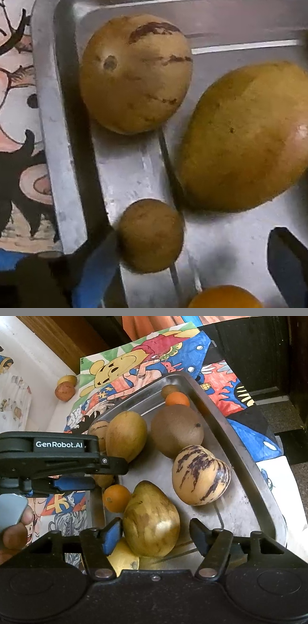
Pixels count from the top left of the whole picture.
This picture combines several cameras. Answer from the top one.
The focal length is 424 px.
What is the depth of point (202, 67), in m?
0.207
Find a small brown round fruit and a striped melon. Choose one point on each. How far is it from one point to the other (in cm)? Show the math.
Small brown round fruit: pixel (150, 235), depth ≈ 15.4 cm
Striped melon: pixel (135, 73), depth ≈ 15.7 cm
Offset across the image ≈ 6.1 cm
Depth offset = 15.7 - 15.4 = 0.3 cm
Straight-line distance = sqrt(offset across the image^2 + depth offset^2) = sqrt(6.1^2 + 0.3^2) = 6.1 cm
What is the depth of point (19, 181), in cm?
16.8
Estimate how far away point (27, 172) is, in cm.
17.0
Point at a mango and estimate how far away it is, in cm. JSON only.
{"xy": [249, 135], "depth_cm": 15.3}
